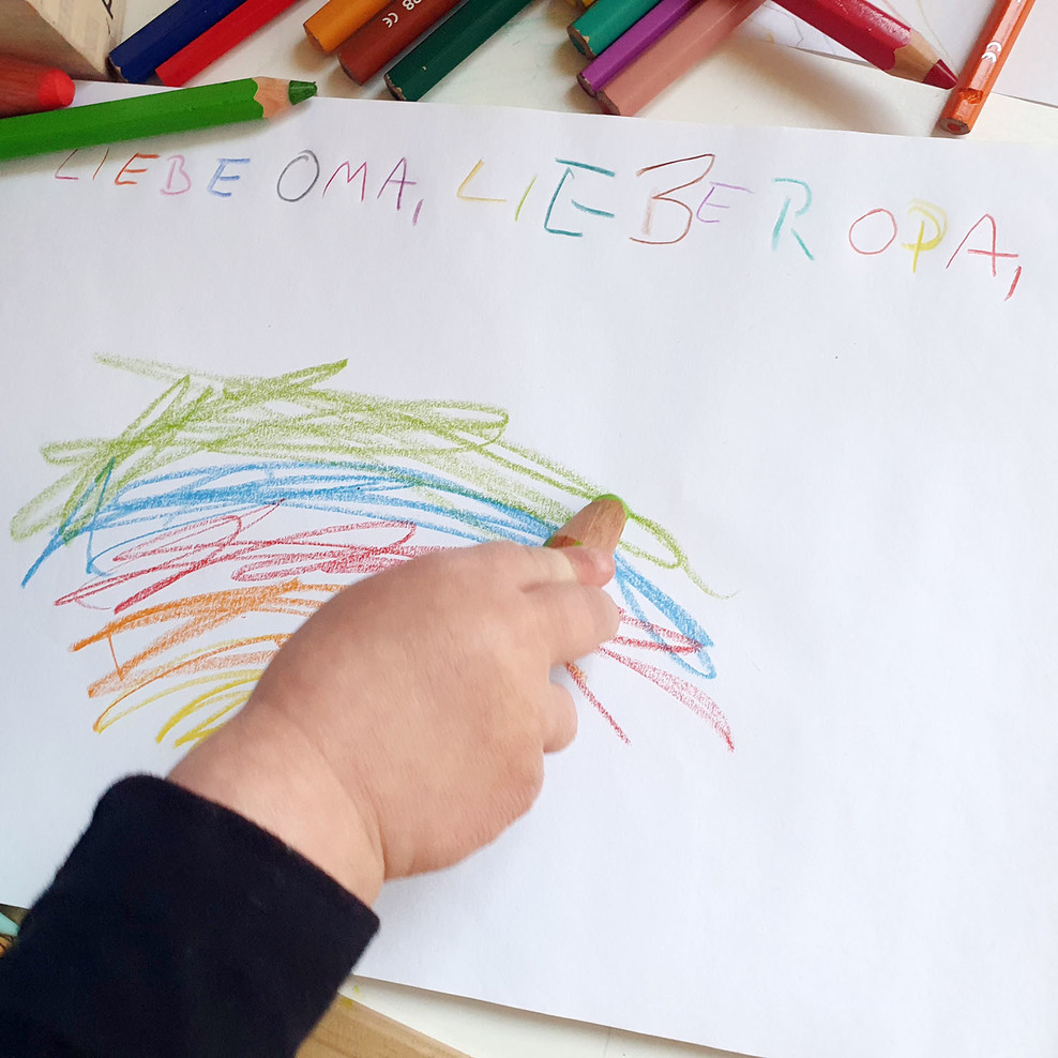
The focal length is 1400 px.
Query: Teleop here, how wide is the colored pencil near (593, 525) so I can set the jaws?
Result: Around 1.1 cm, I'd say.
